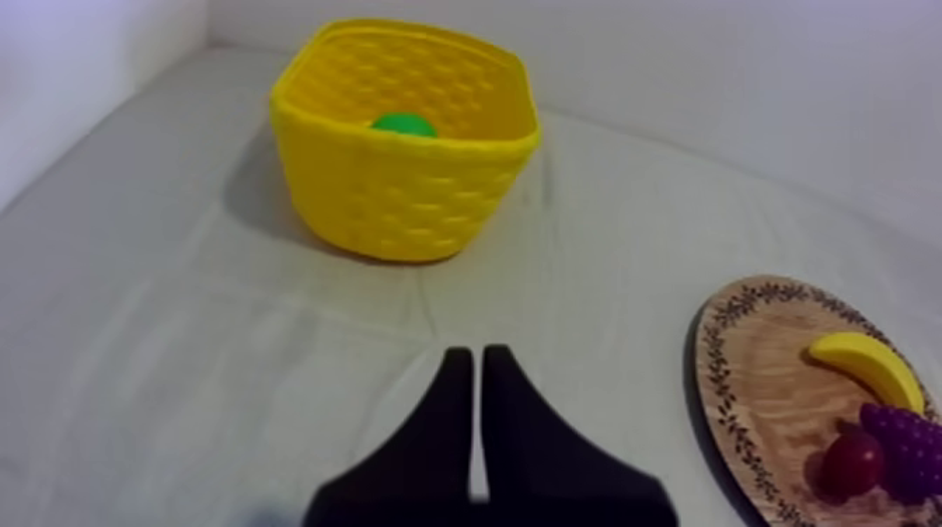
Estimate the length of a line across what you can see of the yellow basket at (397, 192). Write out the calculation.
Real span ≈ 17.5 cm
Edges: (272, 114), (521, 167)
Span in the image = √((521 - 272)² + (167 - 114)²) = 255 px
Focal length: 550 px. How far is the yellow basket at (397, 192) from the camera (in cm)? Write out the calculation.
Distance = focal length · real span / span in the image = 550 · 17.5 / 255 = 37.7 cm
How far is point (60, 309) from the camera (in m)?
0.311
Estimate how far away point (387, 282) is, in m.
0.404
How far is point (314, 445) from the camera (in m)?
0.291
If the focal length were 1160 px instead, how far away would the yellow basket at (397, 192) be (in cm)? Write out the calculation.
Distance = focal length · real span / span in the image = 1160 · 17.5 / 255 = 79.6 cm
